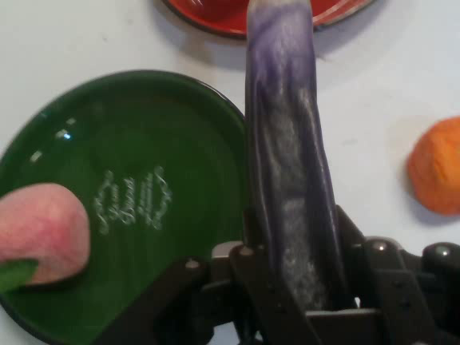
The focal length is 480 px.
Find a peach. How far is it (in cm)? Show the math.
Location: (33, 233)
Endpoints: (33, 186), (36, 283)
Apparent size = √((36 - 33)² + (283 - 186)²) = 97 px
Actual size ≈ 7.1 cm
Distance = focal length · actual size / apparent size = 480 · 7.1 / 97 = 35.1 cm
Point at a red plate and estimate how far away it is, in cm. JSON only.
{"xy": [349, 1], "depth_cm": 42.3}
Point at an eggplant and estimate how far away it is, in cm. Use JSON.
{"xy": [287, 161], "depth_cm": 17.5}
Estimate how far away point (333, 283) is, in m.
0.153
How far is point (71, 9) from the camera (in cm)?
50.0
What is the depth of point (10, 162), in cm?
40.4
